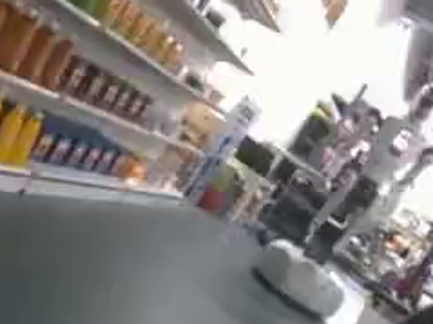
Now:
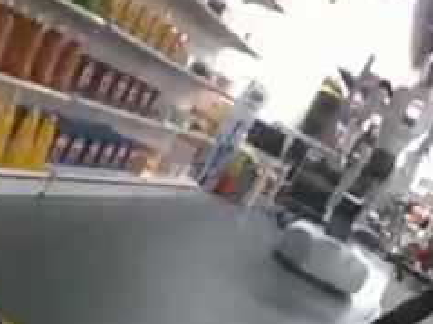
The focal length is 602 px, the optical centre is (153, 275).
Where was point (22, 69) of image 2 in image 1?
[11, 64]
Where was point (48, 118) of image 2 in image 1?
[33, 115]
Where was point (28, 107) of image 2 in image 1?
[13, 103]
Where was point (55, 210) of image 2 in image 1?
[34, 209]
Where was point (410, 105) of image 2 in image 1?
[398, 136]
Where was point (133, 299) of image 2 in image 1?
[104, 306]
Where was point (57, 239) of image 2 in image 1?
[32, 239]
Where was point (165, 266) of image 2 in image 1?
[141, 275]
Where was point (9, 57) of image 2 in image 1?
out of view
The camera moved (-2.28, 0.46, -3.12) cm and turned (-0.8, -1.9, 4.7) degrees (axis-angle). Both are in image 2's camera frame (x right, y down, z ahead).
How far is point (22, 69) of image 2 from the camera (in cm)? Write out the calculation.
Same point in image 1: (11, 64)
Lens distortion: small
Corrected for the turn = (11, 64) rotated by (0.8, 1.9, -4.7) degrees = (14, 68)
Shift in x = 14 - 22 = -8 px, too small to triangulate
Depth ≈ 220.4 cm
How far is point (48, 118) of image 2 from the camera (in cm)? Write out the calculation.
Same point in image 1: (33, 115)
Lens distortion: small
Corrected for the turn = (33, 115) rotated by (0.8, 1.9, -4.7) degrees = (40, 117)
Shift in x = 40 - 48 = -8 px, too small to triangulate
Depth ≈ 252.4 cm
